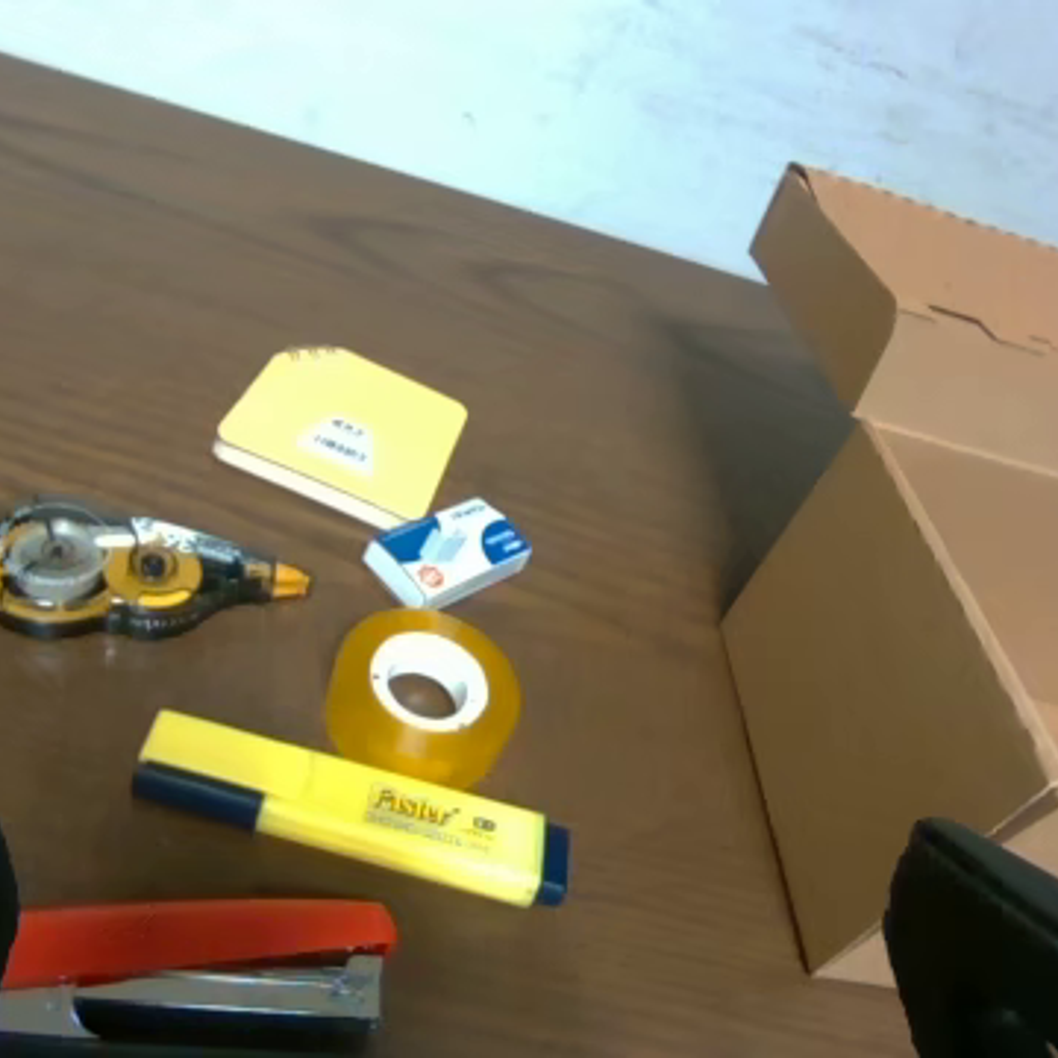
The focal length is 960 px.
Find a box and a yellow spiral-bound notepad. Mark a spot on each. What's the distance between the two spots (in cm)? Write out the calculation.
Box: at (1056, 586), depth ≈ 34.4 cm
Yellow spiral-bound notepad: at (336, 427), depth ≈ 36.2 cm
Difference in the image plane ≈ 27.0 cm
Depth difference = 36.2 - 34.4 = 1.8 cm
Straight-line distance = √(difference in the image plane² + depth difference²) = √(27.0² + 1.8²) = 27.1 cm
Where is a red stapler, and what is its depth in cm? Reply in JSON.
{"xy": [207, 971], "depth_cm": 20.6}
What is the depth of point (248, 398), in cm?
35.8
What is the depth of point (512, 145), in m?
0.58
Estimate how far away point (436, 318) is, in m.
0.47
